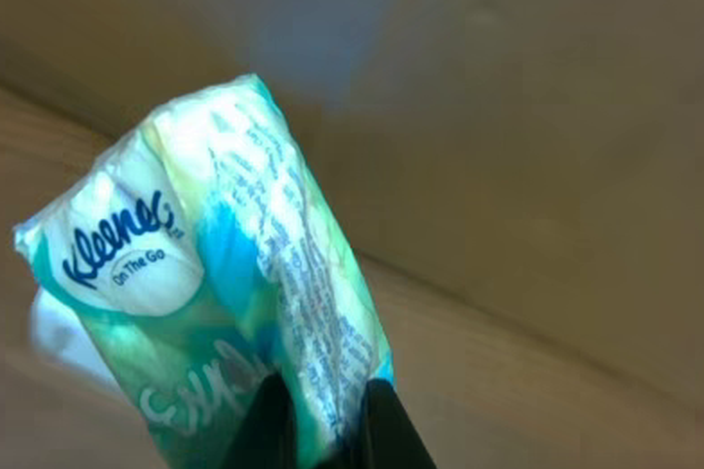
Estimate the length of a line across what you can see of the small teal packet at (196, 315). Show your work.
Actual size ≈ 4.3 cm
Edge pixels: (113, 375), (333, 219)
Apparent size = √((333 − 113)² + (375 − 219)²) = 270 px
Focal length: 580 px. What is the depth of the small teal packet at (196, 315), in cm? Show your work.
Distance from the camera = focal length × actual size / apparent size = 580 × 4.3 / 270 = 9.2 cm
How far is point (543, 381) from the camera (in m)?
0.419
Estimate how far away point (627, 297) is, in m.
0.401
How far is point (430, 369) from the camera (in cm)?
40.1
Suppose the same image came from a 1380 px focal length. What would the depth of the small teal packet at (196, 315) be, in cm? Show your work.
Distance from the camera = focal length × actual size / apparent size = 1380 × 4.3 / 270 = 22.0 cm
